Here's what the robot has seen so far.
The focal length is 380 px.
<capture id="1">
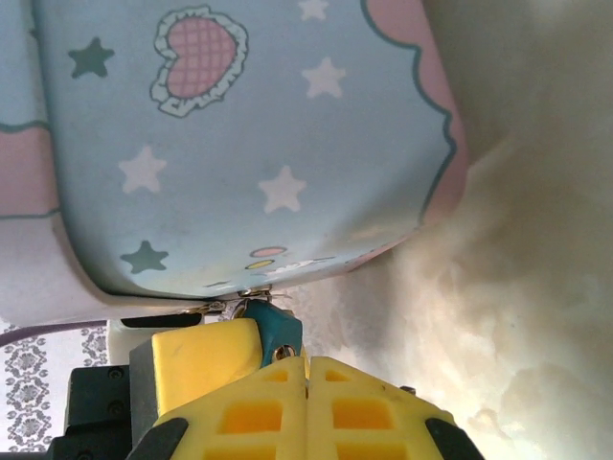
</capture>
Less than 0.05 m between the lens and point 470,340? Nope
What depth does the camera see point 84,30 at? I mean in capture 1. It's about 0.06 m away.
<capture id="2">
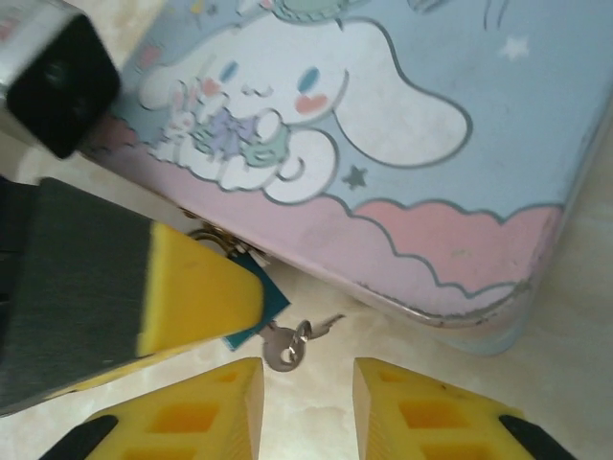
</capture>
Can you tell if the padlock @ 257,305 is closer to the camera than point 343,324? Yep
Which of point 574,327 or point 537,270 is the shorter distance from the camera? It looks like point 537,270 is nearer.
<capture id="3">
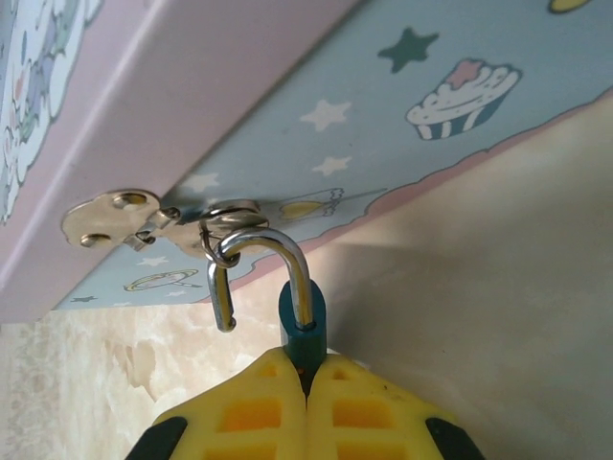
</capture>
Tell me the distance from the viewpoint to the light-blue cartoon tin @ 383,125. Looks like 0.06 m.
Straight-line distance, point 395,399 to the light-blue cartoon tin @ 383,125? Around 0.05 m, point to point.
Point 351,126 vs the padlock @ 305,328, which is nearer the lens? Going with point 351,126.
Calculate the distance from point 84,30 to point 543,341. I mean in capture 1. It's about 0.10 m.
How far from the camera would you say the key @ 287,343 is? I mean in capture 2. Looks like 0.12 m.
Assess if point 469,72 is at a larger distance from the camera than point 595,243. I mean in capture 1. Yep
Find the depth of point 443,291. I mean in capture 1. About 0.12 m from the camera.
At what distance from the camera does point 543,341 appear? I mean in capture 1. 0.08 m.
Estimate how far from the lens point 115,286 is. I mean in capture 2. Maybe 0.10 m.
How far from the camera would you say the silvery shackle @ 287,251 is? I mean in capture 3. Depth: 0.08 m.
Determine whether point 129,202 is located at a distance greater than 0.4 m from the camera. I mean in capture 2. Nope
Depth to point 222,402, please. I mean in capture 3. Close to 0.07 m.
